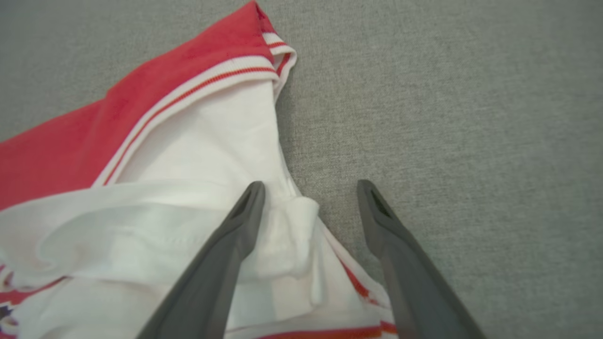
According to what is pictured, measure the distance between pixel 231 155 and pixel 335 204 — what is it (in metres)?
0.054

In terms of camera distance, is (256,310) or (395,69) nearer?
(256,310)

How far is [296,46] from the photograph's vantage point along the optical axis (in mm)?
138

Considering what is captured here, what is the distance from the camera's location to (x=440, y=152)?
0.108 metres

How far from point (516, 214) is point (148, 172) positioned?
0.171m

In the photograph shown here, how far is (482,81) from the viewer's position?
4.58 inches

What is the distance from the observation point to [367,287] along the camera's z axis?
0.303 feet

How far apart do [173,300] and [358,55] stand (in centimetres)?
13.7

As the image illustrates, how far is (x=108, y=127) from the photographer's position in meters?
0.122

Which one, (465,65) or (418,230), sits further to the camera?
(465,65)

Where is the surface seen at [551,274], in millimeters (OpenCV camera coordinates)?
(104, 44, 89)

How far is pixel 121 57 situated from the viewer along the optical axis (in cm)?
15.7

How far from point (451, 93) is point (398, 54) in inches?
1.40

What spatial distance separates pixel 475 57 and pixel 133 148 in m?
0.182

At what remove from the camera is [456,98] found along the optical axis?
11.5 centimetres

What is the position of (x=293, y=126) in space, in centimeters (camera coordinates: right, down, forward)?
(-0.4, -2.1, 12.1)

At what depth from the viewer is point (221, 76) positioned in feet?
0.344

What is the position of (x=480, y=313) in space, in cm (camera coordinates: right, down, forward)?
(7.2, 5.9, 8.9)

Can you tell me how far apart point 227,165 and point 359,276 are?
7.5 cm

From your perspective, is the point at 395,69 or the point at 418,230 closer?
the point at 418,230

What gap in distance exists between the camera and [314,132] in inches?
4.69
